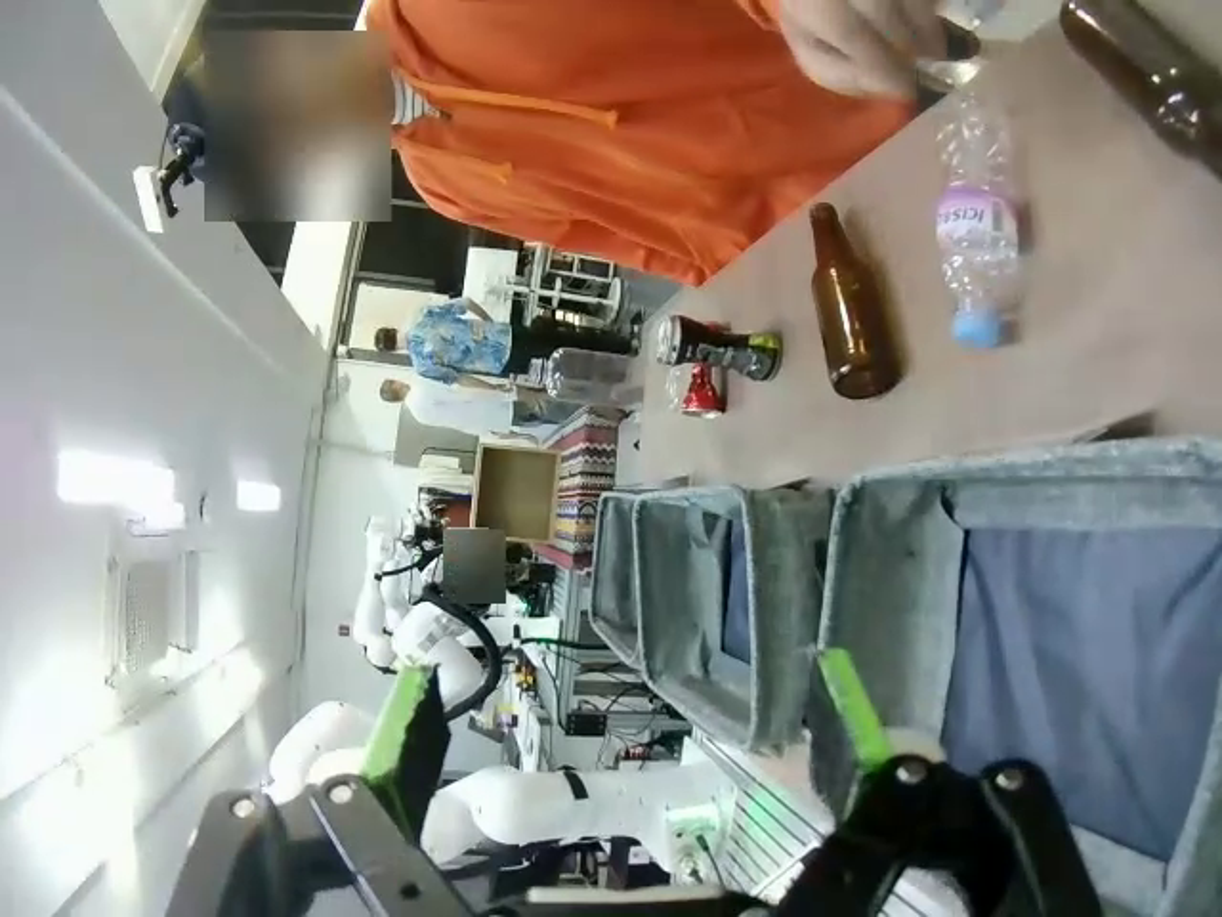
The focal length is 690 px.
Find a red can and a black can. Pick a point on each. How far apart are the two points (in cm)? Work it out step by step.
Red can: pixel (697, 390), depth ≈ 86.5 cm
Black can: pixel (718, 346), depth ≈ 69.4 cm
Offset across the image ≈ 2.5 cm
Depth offset = 86.5 − 69.4 = 17.1 cm
Distance = √(offset across the image² + depth offset²) = √(2.5² + 17.1²) = 17.3 cm
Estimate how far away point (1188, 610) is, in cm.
23.5
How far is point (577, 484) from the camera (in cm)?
237.3
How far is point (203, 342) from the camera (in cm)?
309.4
